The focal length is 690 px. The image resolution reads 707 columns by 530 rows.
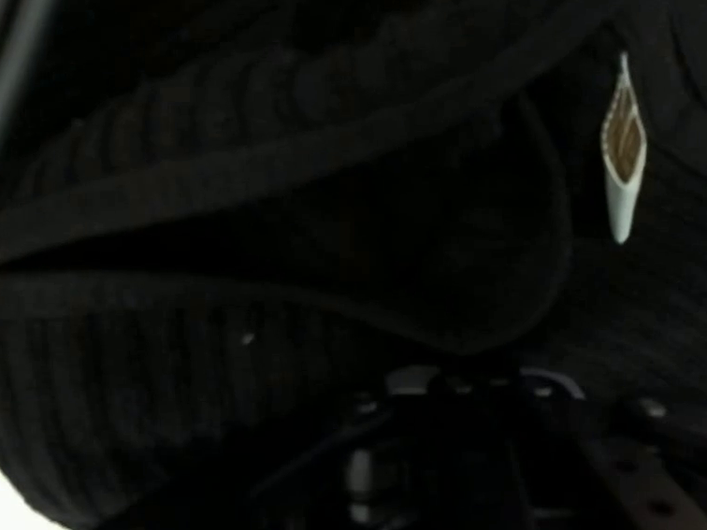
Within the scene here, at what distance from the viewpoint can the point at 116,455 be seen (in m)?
0.124

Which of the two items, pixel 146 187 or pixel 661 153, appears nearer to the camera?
pixel 146 187

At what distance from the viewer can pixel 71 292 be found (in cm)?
11.4

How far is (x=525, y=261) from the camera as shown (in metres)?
0.146

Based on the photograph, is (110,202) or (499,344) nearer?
(110,202)

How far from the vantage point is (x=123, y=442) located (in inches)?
4.87

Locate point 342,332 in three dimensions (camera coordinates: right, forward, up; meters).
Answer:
(-0.002, 0.135, -0.013)

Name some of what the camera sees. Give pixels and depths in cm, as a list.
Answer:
- small white tag (622, 163): 14.9 cm

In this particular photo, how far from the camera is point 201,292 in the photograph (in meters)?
0.121

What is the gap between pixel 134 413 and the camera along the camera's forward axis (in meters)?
0.123

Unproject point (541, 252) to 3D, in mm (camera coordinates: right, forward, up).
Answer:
(39, 146, 2)

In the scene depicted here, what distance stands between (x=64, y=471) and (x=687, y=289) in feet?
0.434

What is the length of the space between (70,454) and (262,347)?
3.9cm

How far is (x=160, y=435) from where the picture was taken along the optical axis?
0.125 meters

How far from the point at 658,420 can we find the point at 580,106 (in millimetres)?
70

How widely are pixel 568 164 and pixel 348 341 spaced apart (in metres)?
0.063

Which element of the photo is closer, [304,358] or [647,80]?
[304,358]

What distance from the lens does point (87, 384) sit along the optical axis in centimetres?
12.0
